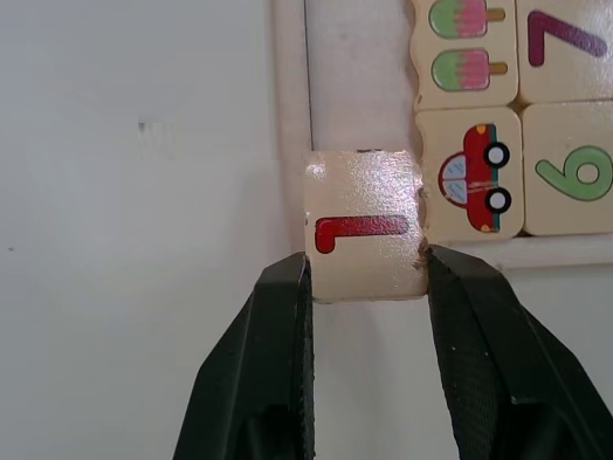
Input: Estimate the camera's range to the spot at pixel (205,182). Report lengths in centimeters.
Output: 13.1 centimeters
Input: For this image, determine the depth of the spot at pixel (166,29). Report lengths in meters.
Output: 0.129 meters
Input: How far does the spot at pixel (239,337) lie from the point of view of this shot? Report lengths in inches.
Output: 2.9 inches
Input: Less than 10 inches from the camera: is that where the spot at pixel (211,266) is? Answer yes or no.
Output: Yes
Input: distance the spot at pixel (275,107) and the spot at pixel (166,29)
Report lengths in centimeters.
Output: 3.8 centimeters
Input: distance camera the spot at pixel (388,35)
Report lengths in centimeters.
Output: 12.3 centimeters
